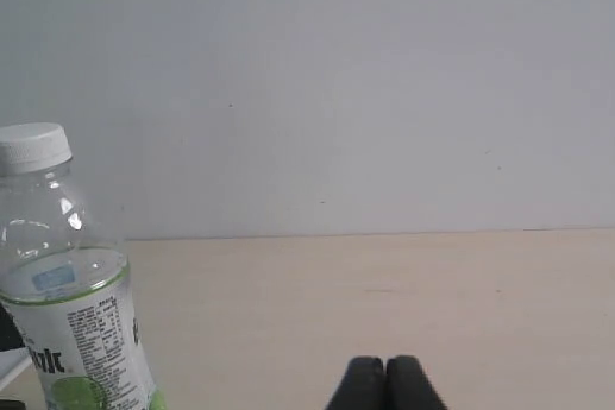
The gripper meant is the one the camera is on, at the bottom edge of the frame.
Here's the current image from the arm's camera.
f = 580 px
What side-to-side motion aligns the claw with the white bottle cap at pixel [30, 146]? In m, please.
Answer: left by 0.17 m
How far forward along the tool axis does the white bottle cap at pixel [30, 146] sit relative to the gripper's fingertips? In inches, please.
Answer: approximately 7 in
